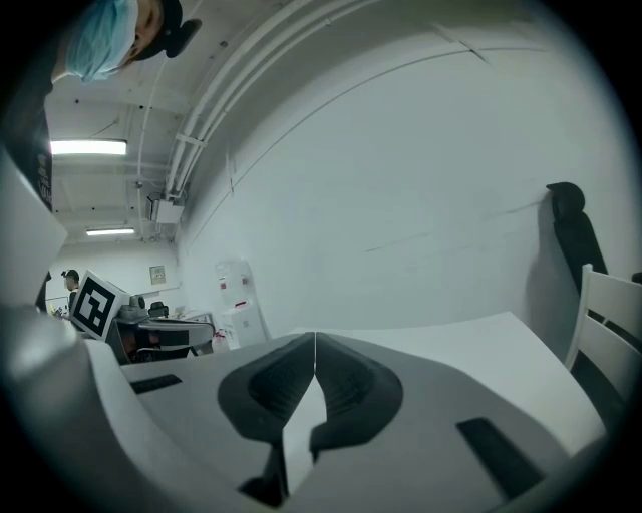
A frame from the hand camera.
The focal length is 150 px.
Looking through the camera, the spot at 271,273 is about 119 cm away.
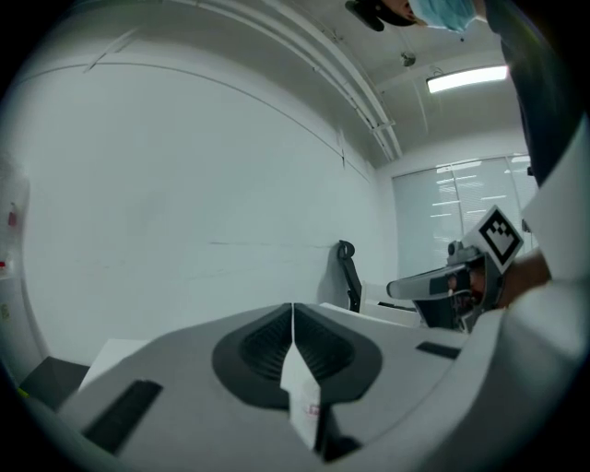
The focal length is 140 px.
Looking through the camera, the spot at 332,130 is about 143 cm away.
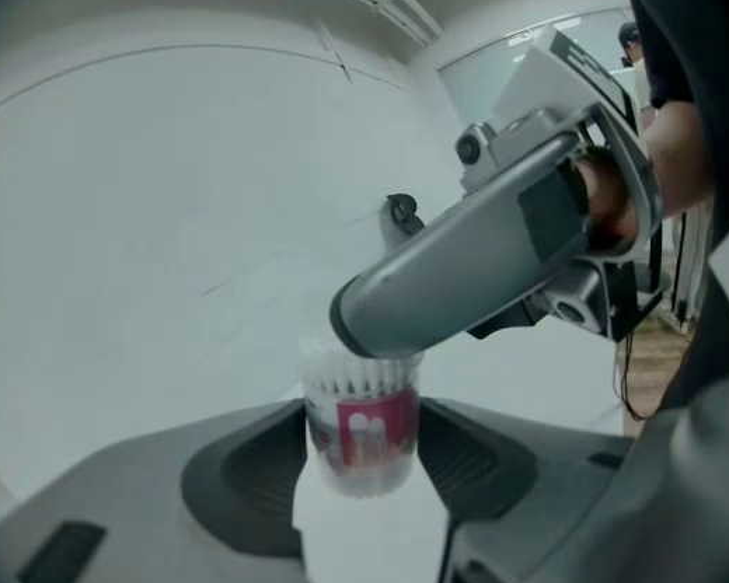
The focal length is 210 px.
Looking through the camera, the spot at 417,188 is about 146 cm away.
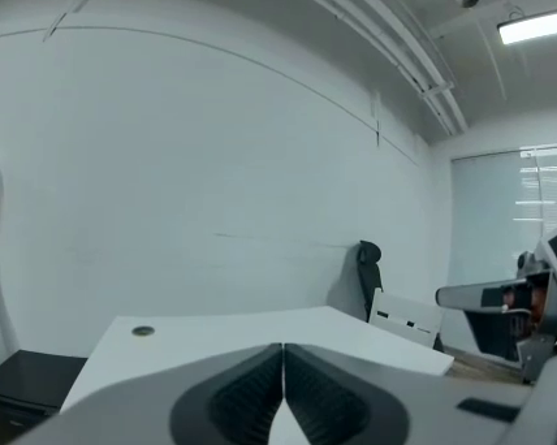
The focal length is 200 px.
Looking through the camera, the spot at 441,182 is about 211 cm away.
